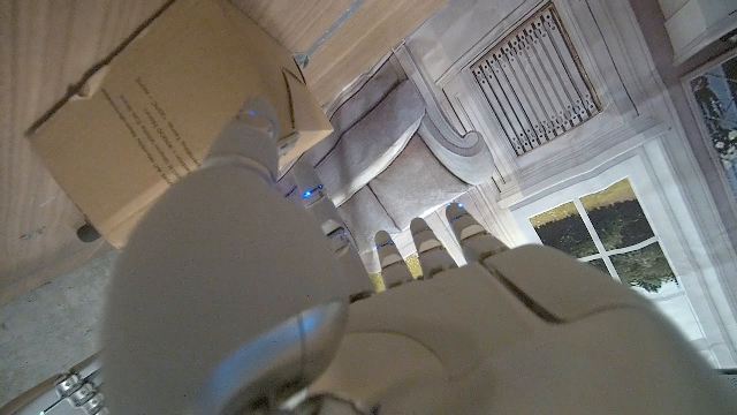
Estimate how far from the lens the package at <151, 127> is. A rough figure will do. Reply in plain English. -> The package at <151, 127> appears at a camera distance of 16 cm.
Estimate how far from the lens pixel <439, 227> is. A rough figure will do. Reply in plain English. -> Pixel <439, 227> appears at a camera distance of 64 cm.
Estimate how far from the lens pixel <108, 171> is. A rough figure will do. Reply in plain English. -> Pixel <108, 171> appears at a camera distance of 17 cm.
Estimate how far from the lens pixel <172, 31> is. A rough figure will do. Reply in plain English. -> Pixel <172, 31> appears at a camera distance of 15 cm.
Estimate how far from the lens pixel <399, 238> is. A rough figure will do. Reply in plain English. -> Pixel <399, 238> appears at a camera distance of 67 cm.
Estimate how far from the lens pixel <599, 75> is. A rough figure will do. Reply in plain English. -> Pixel <599, 75> appears at a camera distance of 42 cm.
